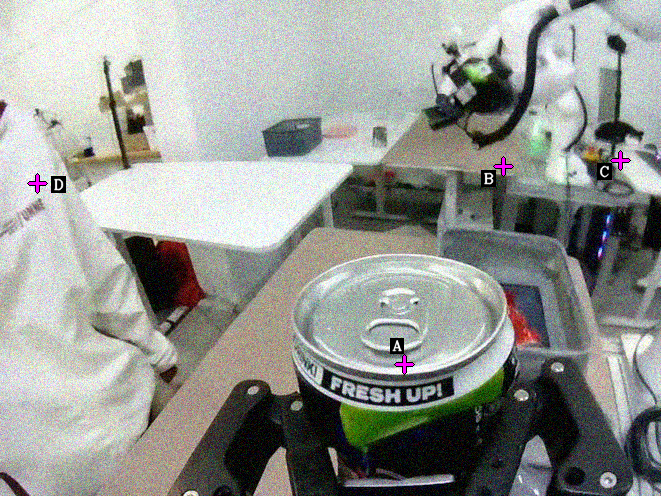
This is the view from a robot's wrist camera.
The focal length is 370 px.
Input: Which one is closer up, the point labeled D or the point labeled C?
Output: point labeled D
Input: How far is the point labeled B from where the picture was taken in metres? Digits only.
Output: 1.44
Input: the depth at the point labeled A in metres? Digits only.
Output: 0.09
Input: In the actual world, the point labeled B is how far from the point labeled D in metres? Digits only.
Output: 1.56
